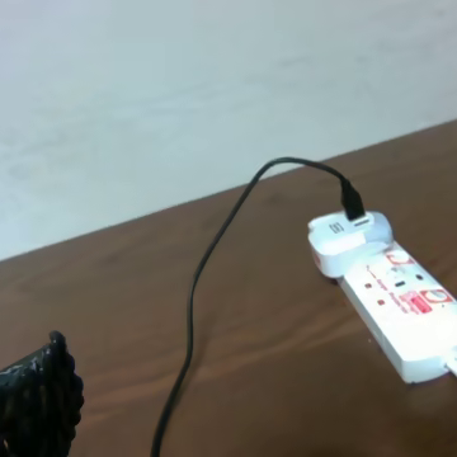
how much further does the gripper need to advance to be level with the white adapter @ column 424, row 329
(in mm) A rough figure will do.
Answer:
156 mm.
Which way should the end effector shift to line up with the white adapter @ column 424, row 329, left or right?
Answer:
Right.
